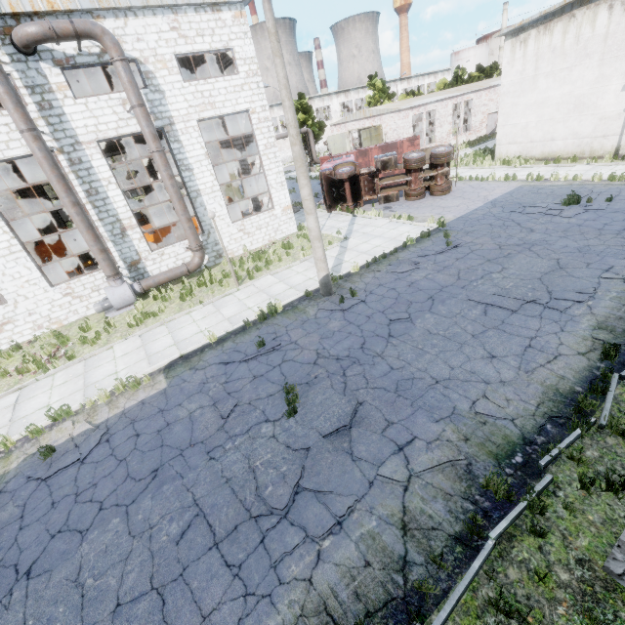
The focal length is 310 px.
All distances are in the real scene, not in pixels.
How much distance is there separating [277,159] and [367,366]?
47.7ft

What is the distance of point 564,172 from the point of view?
18938mm

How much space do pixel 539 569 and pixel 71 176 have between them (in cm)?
1852

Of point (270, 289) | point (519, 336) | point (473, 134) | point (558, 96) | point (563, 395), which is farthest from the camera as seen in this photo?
point (473, 134)

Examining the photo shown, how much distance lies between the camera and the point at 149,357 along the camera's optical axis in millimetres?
10789

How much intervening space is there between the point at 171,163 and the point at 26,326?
44.5 meters

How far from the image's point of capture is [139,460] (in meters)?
7.13

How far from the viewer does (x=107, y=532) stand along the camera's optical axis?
5844 mm

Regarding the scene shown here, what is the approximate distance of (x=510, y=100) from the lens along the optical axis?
73.1 ft

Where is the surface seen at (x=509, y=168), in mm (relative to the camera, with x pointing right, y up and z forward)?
(14178, 10378, 22516)

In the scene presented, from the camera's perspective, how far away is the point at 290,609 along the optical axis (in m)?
4.36

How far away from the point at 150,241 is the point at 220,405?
13951 mm

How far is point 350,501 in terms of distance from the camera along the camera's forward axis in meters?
5.38

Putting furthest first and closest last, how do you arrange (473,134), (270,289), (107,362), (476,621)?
1. (473,134)
2. (270,289)
3. (107,362)
4. (476,621)

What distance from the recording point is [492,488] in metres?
5.09

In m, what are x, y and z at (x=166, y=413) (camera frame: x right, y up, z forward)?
(-3.85, -2.67, 8.25)

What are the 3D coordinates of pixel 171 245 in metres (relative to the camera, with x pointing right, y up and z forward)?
(-7.39, 3.51, 16.38)

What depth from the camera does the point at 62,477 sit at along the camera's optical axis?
7.18m

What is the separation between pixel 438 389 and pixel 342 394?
2207 millimetres

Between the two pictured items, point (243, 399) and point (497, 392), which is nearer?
point (497, 392)

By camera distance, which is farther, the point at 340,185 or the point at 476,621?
the point at 340,185

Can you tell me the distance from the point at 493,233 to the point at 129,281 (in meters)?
17.4

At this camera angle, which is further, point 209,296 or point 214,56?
point 214,56
